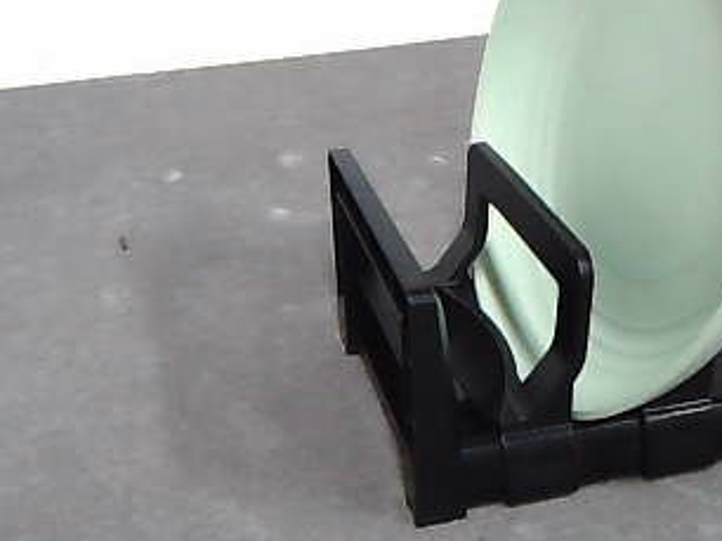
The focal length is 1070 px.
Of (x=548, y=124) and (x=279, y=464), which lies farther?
(x=548, y=124)

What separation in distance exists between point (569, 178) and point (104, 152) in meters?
0.318

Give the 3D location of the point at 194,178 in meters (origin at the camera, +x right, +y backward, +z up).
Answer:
(-0.089, -0.582, 0.049)

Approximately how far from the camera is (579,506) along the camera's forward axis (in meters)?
0.322

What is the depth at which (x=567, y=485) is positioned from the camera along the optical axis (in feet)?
1.070

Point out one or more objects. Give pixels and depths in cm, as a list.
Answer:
- green plate (664, 88): 35.0 cm

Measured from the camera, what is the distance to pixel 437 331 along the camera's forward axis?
29.4cm

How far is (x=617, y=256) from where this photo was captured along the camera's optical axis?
358 millimetres

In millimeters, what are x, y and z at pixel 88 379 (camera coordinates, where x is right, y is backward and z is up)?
(-103, -404, -41)

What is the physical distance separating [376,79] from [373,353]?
0.361m

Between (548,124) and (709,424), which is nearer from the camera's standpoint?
(709,424)

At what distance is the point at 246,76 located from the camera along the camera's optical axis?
0.741m

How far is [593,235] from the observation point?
375 mm

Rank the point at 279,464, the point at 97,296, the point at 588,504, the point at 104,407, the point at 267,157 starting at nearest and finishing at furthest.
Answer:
the point at 588,504 → the point at 279,464 → the point at 104,407 → the point at 97,296 → the point at 267,157

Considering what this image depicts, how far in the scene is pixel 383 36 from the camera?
79.3 centimetres

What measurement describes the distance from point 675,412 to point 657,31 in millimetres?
126

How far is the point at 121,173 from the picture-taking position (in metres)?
0.594

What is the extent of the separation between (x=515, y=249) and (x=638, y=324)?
0.084 m
